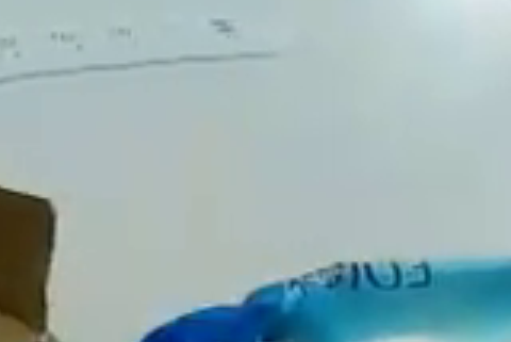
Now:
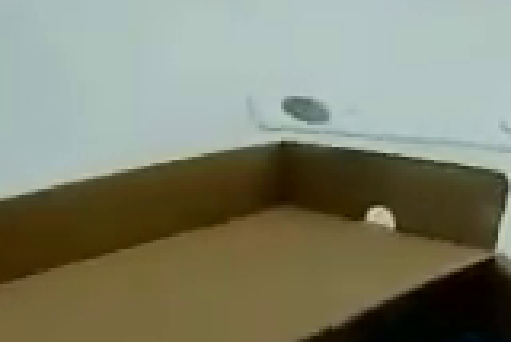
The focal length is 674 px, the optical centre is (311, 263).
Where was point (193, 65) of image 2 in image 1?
out of view
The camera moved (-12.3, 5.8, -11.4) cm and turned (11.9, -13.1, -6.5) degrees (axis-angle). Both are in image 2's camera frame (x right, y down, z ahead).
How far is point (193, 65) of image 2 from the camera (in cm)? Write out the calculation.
In image 1: out of view, so can't triangulate
Depth by eye ≈ 54.3 cm
